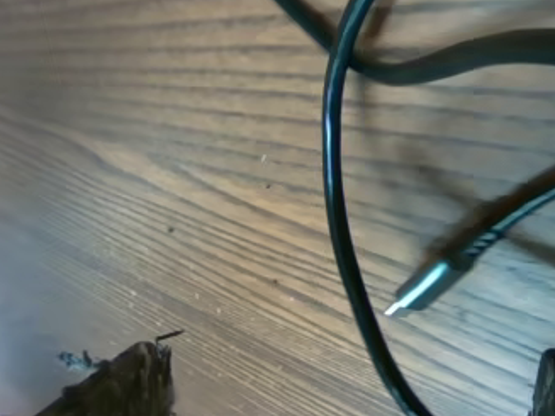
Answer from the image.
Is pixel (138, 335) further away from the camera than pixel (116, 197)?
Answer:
Yes.
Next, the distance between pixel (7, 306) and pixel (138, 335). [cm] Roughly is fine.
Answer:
That's roughly 17 cm.
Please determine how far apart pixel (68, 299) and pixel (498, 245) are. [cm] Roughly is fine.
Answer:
28 cm or so.
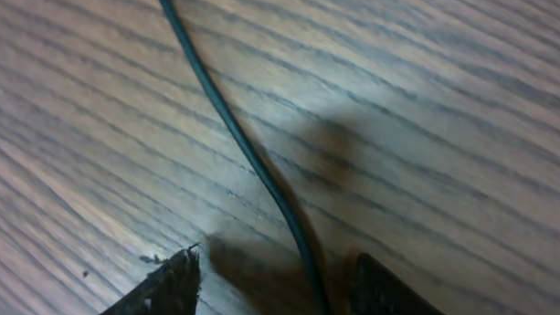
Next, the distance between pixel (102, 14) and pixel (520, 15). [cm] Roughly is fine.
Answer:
That's roughly 15 cm.
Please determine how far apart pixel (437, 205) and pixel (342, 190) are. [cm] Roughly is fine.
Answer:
3 cm or so.
